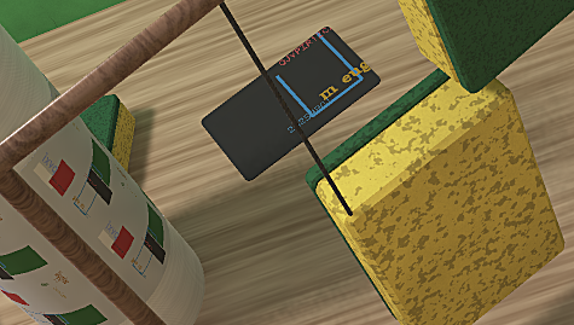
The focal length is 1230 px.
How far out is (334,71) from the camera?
64.0 centimetres

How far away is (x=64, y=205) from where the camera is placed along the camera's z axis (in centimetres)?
49.3

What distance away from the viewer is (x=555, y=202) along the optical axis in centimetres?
55.3

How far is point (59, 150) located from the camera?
48.4 centimetres

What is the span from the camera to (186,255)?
1.916ft

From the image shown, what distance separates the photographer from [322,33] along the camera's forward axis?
65.8cm

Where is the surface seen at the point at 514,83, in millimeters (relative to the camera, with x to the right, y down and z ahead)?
(110, -38, 597)

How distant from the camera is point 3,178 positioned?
303 millimetres

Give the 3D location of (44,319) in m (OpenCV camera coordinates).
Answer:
(-0.107, 0.069, 0.546)

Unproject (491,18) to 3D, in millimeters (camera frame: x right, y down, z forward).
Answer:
(62, -44, 373)

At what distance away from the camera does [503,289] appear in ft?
1.55

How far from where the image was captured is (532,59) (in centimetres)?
60.1
